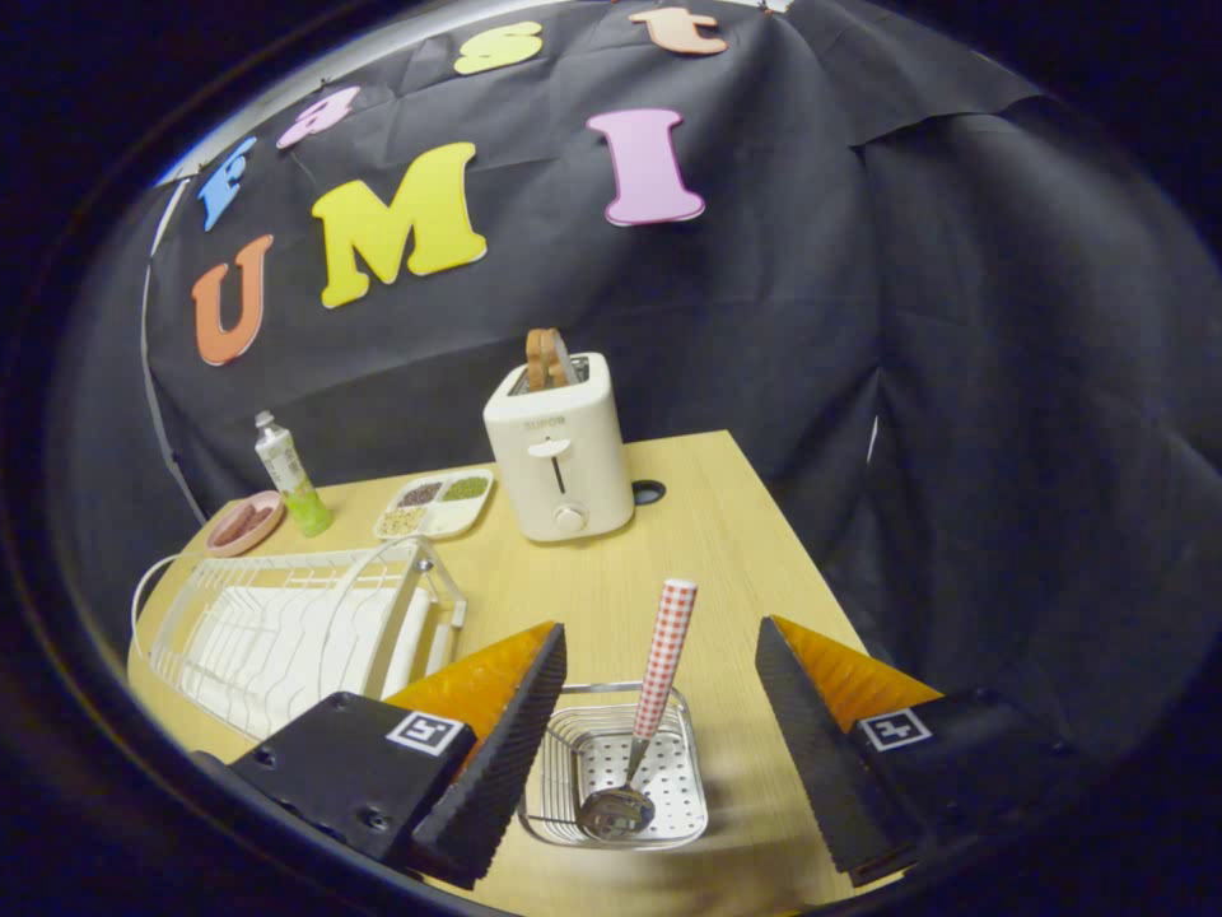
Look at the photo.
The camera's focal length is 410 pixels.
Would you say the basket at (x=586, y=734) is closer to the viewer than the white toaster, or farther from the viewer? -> Closer.
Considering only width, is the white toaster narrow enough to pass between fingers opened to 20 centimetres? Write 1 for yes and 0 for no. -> 1
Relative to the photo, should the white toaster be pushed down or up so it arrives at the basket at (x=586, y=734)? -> Down.
